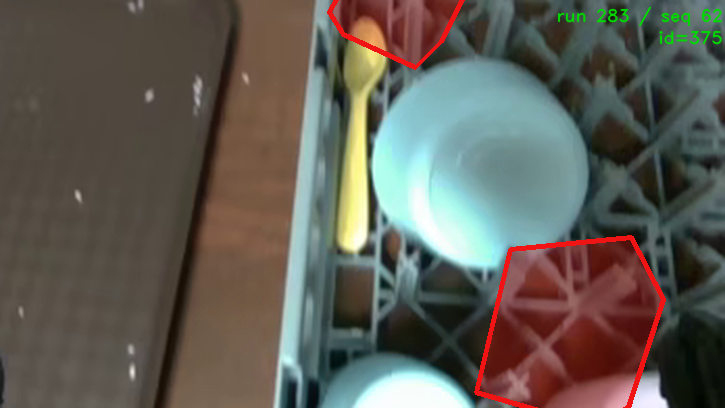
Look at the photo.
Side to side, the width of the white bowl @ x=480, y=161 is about 11.4 cm.
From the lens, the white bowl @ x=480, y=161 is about 34.4 cm away.
